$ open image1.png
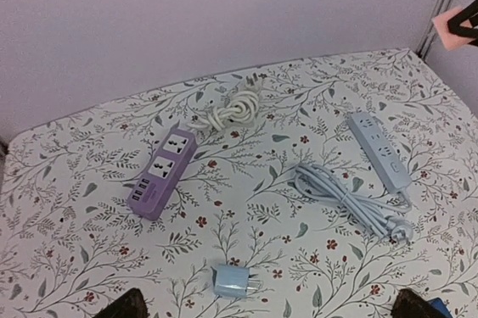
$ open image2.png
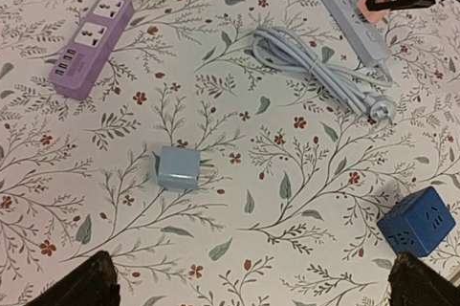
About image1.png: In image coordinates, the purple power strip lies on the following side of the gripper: left.
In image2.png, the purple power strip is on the left.
